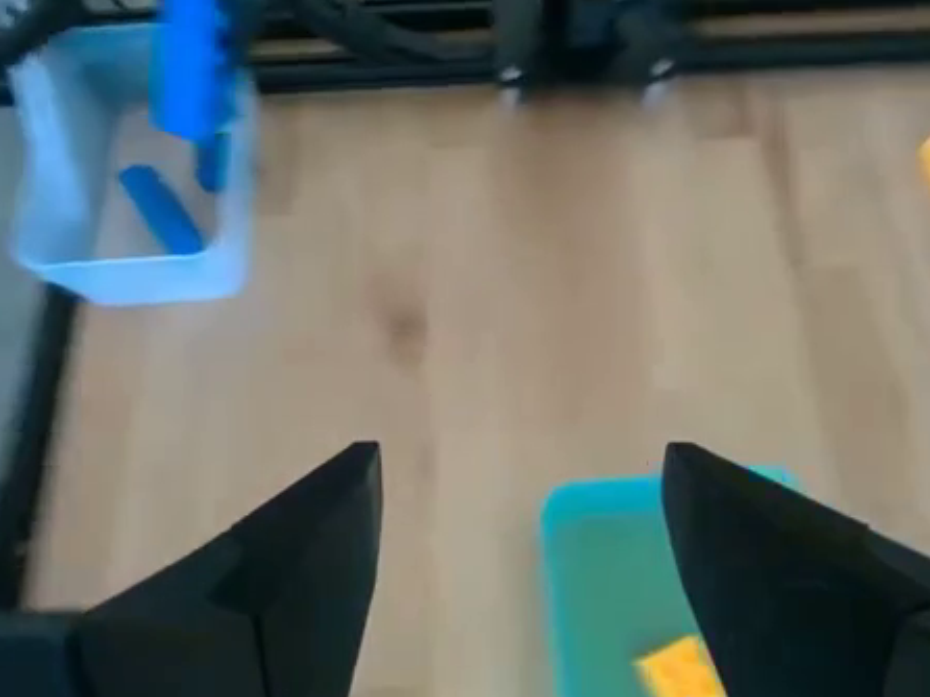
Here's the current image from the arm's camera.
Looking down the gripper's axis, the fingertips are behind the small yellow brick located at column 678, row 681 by 7 inches.
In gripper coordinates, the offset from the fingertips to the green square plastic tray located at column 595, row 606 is 3 inches to the right, 8 inches down and 8 inches forward.
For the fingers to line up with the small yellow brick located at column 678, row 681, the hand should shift 4 inches to the right.
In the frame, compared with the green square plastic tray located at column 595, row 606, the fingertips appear higher.
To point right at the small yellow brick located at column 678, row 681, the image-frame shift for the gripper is down.
